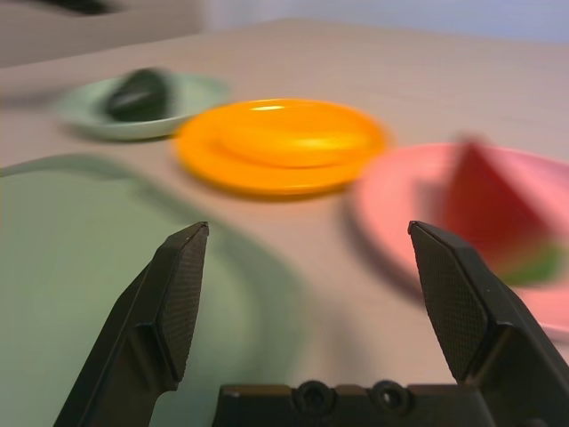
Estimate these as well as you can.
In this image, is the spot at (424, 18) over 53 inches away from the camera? No
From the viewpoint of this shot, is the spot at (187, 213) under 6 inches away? No
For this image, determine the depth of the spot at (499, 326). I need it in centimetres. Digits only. 7.7
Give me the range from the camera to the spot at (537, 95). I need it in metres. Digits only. 0.482
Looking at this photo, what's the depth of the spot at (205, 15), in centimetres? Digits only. 96.0
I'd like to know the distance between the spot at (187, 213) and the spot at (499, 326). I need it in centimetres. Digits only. 24.3
